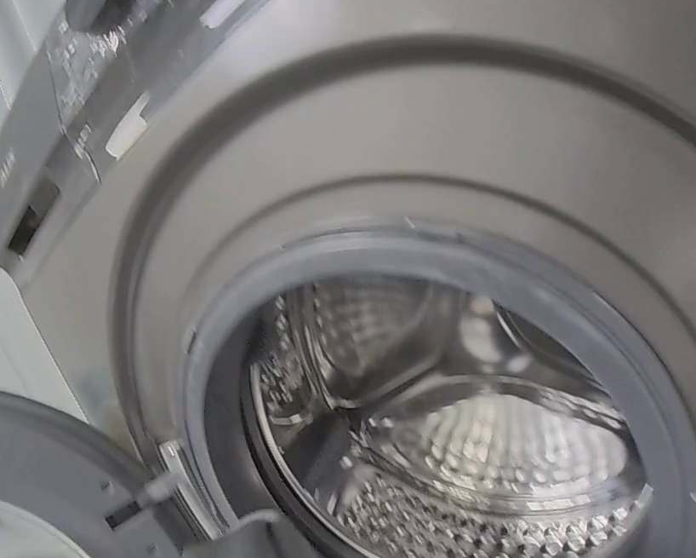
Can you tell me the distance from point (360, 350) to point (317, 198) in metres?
0.395

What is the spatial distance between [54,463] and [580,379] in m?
0.515

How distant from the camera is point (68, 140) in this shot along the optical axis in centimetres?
25.3

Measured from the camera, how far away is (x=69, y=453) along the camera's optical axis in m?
0.281

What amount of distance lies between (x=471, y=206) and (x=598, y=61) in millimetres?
70

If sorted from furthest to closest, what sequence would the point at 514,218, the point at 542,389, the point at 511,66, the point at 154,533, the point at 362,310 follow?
the point at 362,310
the point at 542,389
the point at 154,533
the point at 514,218
the point at 511,66

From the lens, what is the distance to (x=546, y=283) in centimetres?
16.7

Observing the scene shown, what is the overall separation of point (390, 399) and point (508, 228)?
1.437 ft

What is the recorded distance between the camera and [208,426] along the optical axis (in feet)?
0.973

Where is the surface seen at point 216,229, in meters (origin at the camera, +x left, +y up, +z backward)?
(0.072, 0.029, -0.245)

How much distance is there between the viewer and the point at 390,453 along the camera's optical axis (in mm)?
593

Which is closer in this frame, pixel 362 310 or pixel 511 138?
pixel 511 138

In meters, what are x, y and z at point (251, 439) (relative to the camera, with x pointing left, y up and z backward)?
(0.083, -0.137, -0.358)

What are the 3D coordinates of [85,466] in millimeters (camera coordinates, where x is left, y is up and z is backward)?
(205, -138, -284)

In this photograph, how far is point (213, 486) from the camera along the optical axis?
30.9 centimetres

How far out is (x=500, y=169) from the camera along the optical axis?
0.170m

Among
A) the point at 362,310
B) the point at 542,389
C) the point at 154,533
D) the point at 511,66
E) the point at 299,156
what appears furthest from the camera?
the point at 362,310

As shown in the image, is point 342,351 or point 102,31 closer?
point 102,31

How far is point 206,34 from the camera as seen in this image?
19.6 centimetres

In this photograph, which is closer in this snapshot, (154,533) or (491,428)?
(154,533)

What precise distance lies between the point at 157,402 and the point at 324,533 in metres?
0.197

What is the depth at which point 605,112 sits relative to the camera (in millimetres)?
143

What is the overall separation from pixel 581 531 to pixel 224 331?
18.25 inches
